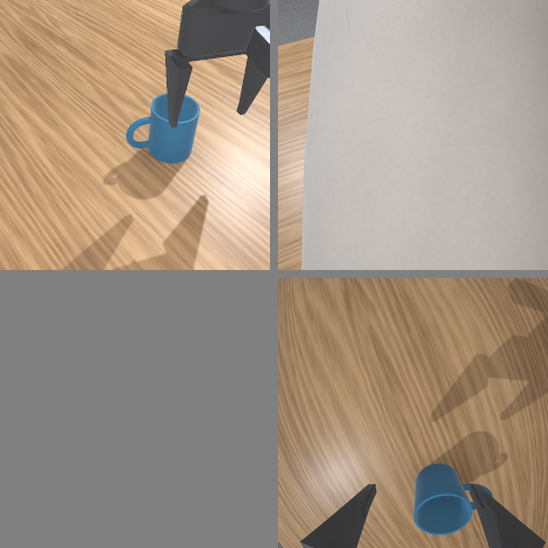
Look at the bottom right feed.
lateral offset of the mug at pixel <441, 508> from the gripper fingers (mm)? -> 27 mm to the right
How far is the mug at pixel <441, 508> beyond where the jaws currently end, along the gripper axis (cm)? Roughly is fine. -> 6 cm
